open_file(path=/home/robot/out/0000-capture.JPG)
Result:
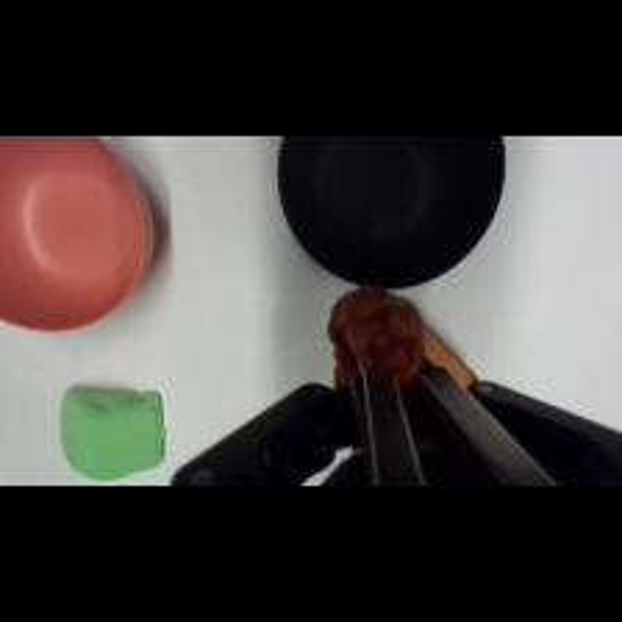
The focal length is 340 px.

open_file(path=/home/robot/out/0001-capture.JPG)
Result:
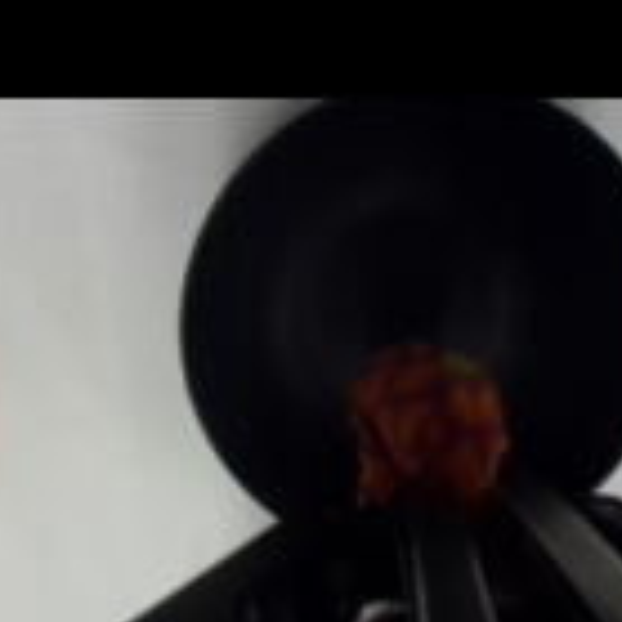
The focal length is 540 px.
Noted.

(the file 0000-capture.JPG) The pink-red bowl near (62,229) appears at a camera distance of 32.3cm.
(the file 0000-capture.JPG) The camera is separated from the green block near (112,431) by 33.2cm.
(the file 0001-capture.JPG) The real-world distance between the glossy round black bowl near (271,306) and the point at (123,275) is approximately 7.1cm.
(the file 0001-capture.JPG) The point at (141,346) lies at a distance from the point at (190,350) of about 7.4cm.
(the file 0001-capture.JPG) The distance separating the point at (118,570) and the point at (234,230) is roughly 19.0cm.
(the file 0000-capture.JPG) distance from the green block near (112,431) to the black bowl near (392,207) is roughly 35.4cm
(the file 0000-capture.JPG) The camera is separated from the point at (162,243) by 33.1cm.
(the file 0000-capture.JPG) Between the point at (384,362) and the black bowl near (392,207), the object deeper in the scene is the black bowl near (392,207).
